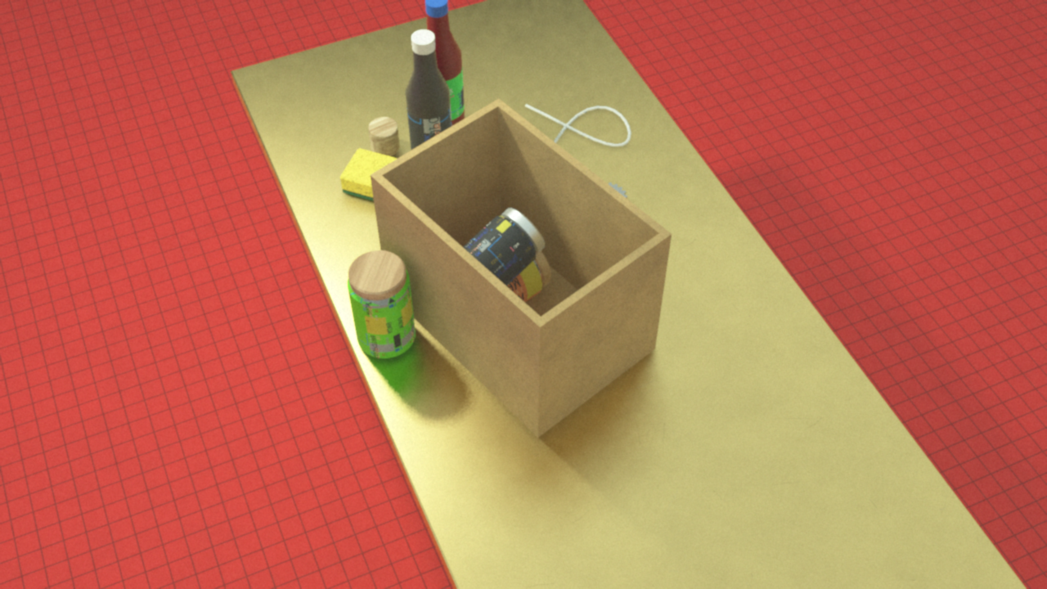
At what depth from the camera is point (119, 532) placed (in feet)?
6.92

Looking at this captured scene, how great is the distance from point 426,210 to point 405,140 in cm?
27.8

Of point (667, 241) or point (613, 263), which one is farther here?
point (613, 263)

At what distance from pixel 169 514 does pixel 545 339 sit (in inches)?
43.35

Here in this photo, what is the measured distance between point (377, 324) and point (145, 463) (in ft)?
3.06

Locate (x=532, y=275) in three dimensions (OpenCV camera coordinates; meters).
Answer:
(0.011, -0.024, 1.529)

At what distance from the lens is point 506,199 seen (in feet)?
5.29

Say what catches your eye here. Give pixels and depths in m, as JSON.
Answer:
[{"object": "cylinder", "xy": [384, 136], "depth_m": 1.719}]

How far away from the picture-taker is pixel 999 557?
1.35 meters

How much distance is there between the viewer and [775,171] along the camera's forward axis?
2659 millimetres

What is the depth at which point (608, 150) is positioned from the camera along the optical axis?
175.9 centimetres

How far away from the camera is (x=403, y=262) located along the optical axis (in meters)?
1.49

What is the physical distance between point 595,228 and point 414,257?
22.2 centimetres

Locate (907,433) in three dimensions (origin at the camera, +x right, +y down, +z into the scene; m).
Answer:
(0.463, 0.168, 1.457)

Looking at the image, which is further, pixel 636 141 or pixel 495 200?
pixel 636 141

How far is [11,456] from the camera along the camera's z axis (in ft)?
7.24

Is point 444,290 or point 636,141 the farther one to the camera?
point 636,141

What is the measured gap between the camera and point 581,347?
1.38 m
